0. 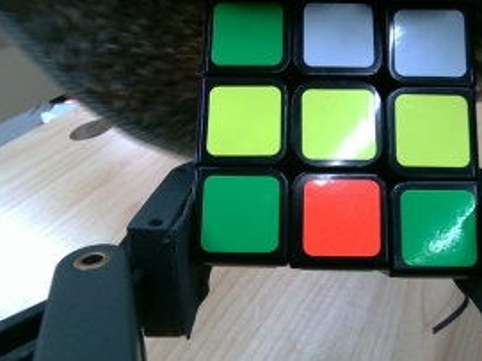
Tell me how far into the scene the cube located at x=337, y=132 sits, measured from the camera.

0.083 m.

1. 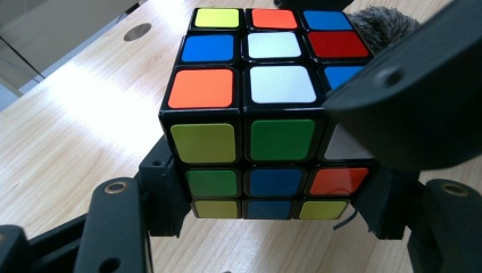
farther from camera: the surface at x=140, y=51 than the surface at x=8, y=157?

Yes.

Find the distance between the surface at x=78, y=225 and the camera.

0.068 m.

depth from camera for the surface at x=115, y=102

0.284 m.

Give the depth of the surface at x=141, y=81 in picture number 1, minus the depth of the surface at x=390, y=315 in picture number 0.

0.111 m.

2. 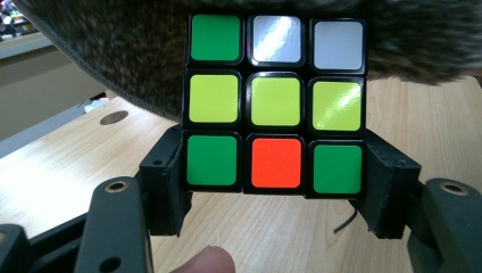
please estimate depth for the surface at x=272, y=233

0.194 m.

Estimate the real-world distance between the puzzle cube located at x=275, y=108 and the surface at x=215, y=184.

0.033 m.

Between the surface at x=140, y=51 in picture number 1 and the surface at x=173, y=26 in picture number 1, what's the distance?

0.063 m.

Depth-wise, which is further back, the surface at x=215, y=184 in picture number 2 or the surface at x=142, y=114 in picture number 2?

The surface at x=142, y=114 in picture number 2.

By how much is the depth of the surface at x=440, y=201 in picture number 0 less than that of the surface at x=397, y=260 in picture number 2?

0.086 m.

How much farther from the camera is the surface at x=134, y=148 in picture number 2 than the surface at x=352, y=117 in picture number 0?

0.252 m.

